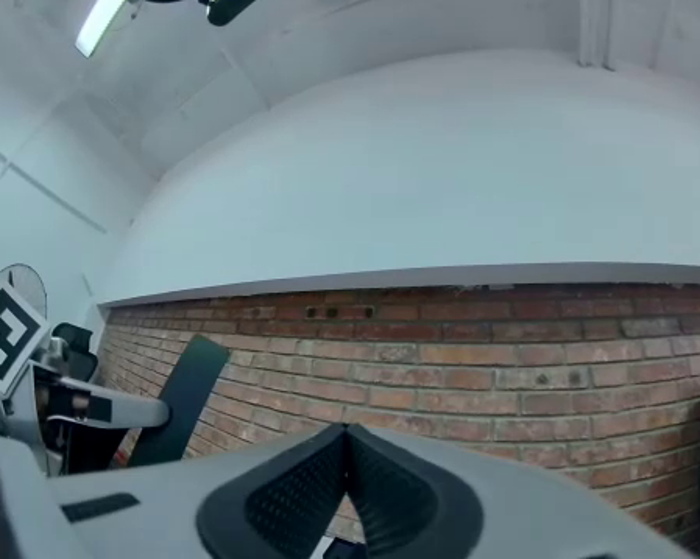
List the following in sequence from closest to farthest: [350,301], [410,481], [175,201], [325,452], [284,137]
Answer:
[410,481] < [325,452] < [350,301] < [284,137] < [175,201]

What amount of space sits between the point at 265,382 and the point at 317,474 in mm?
700

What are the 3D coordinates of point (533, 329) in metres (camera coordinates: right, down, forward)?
(0.448, 0.109, 0.481)

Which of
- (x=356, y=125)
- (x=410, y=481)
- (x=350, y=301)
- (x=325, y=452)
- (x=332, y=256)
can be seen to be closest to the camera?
(x=410, y=481)

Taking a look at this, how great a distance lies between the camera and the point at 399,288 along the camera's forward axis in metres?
0.67

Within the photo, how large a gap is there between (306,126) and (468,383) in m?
1.37

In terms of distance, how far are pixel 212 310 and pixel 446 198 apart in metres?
0.99

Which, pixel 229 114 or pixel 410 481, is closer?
pixel 410 481

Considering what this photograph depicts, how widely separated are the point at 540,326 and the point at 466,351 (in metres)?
0.20

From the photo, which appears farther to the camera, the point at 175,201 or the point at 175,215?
the point at 175,201

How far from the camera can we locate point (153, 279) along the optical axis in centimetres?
109.0

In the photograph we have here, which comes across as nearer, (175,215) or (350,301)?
(350,301)

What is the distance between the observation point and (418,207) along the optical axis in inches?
23.93

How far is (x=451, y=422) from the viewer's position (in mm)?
450

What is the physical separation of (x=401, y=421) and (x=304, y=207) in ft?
2.33

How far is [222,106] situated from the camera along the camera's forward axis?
5.661 ft

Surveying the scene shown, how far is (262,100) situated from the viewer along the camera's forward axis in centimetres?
163.9

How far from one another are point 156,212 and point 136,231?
426mm

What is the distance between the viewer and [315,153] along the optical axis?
96.8 cm

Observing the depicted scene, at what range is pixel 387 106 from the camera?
3.186 feet

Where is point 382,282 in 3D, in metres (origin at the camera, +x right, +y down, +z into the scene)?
(0.086, 0.007, 0.613)

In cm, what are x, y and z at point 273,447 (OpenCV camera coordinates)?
(-2.9, 6.4, 7.4)

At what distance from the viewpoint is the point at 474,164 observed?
61.6cm
